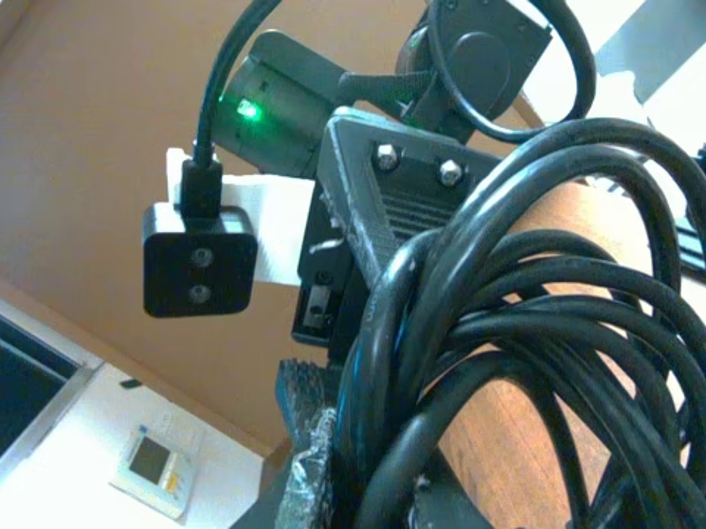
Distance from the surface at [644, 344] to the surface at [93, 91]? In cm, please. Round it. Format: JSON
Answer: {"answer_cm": 87}
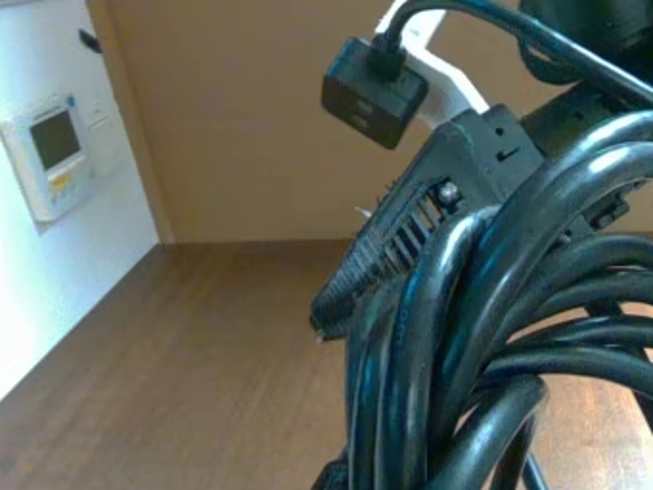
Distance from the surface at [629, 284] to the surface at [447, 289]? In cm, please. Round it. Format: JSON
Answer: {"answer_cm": 3}
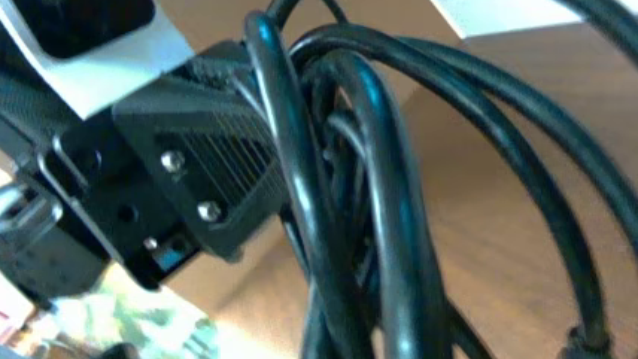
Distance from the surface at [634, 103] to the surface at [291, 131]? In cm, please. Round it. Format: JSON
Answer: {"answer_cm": 58}
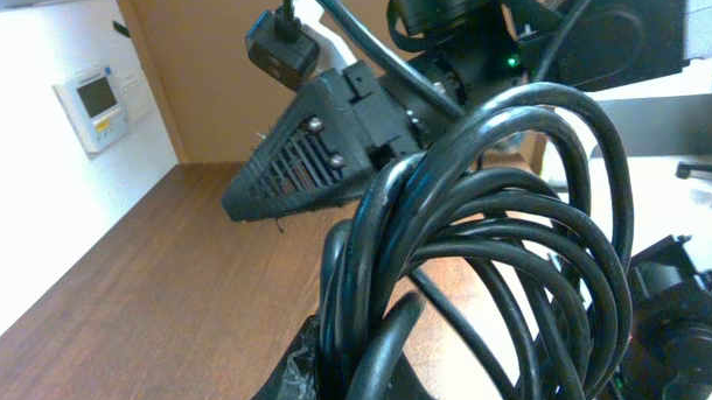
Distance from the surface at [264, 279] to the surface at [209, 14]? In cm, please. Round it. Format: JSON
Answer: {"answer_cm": 54}
